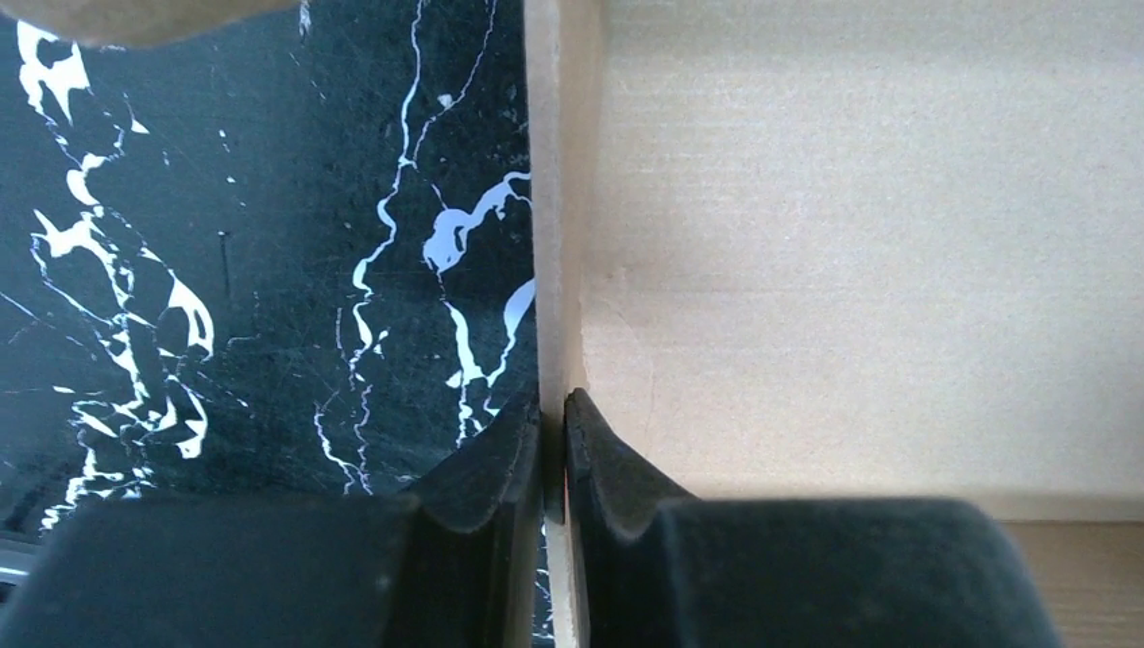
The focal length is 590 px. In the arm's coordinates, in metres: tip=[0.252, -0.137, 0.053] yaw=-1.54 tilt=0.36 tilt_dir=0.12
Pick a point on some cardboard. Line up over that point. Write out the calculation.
Cardboard: at (847, 205)
Spot straight below the gripper: (557, 331)
Gap right in the picture ≈ 0.077 m
Gap up in the picture ≈ 0.042 m
Picture right, in the arm's axes = (cos(yaw), sin(yaw)) = (cos(-1.54), sin(-1.54)) = (0.031, -1.000)
Picture up, in the arm's axes = (-sin(yaw), cos(yaw)) = (1.000, 0.031)
Move = gap right × picture right + gap up × picture up = 0.077 × (0.031, -1.000) + 0.042 × (1.000, 0.031) = (0.044, -0.076) m
New position = tip + move = (0.252, -0.137) + (0.044, -0.076) = (0.296, -0.213) m
Length of the move = √(0.044² + (-0.076)²) = 0.088 m
Lined up to begin with (within 0.02 m)? 0.088 ≥ 0.02, so no
